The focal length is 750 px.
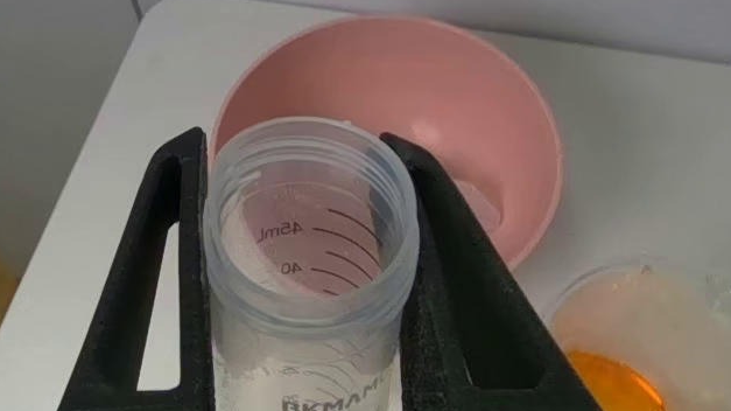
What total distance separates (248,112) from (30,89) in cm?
36.1

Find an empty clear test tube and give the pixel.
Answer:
[306,320]

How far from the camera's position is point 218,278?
0.329 feet

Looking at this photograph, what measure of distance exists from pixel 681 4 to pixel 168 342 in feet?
1.038

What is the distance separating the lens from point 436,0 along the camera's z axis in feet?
1.469

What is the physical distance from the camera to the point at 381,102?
39.3cm

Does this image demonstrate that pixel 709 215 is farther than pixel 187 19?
No

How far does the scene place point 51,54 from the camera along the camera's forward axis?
566 mm

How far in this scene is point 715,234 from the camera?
396 mm

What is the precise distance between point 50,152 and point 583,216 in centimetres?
54.6

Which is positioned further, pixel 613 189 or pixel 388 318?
pixel 613 189

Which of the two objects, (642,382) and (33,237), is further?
(33,237)

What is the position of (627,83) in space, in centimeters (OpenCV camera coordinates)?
(14.0, -6.7, 43.8)

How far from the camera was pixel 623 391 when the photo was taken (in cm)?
35.3

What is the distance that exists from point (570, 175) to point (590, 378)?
0.354ft

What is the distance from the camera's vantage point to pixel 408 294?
103mm

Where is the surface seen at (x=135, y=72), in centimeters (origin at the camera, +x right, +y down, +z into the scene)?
(-14.4, -8.3, 45.2)

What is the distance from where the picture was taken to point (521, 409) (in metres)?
0.079
